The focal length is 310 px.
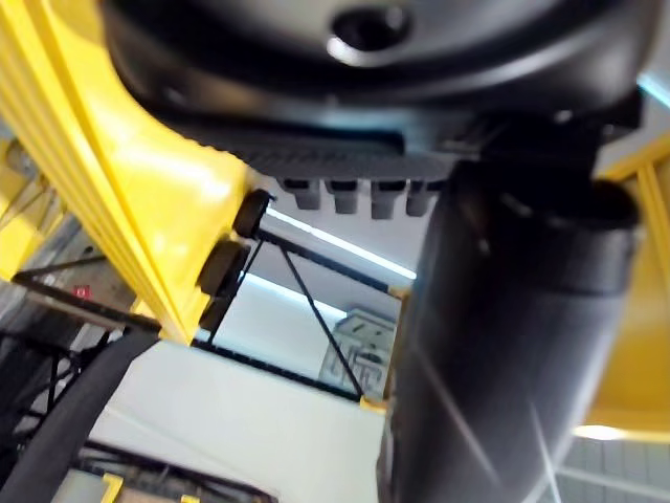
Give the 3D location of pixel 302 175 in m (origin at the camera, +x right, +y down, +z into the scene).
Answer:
(-0.011, -0.021, 0.072)

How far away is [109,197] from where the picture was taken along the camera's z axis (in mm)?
206

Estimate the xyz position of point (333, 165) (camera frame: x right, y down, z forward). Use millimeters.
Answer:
(-3, -21, 64)

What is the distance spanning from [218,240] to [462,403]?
682 mm

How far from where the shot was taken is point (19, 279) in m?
0.906

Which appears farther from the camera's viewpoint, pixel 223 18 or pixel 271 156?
pixel 271 156

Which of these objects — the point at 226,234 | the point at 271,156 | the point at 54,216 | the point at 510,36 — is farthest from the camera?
the point at 54,216

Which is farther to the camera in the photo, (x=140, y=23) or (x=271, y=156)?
(x=271, y=156)

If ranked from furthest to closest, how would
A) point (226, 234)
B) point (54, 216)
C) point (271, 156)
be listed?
point (54, 216), point (226, 234), point (271, 156)

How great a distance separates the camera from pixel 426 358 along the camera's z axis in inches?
2.39

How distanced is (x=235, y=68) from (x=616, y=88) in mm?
54

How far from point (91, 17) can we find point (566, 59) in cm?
17.0

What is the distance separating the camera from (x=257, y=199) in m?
0.706

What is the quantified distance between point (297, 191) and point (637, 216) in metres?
0.078

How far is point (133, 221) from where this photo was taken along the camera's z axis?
0.834ft

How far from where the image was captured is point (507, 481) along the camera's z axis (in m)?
0.062

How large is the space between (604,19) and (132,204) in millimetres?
285

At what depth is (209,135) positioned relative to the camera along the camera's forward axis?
5.4cm

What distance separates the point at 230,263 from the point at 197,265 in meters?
0.074

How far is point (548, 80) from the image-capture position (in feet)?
0.138

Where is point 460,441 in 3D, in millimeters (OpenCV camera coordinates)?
(21, 33, 61)

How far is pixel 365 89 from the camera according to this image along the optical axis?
0.045m
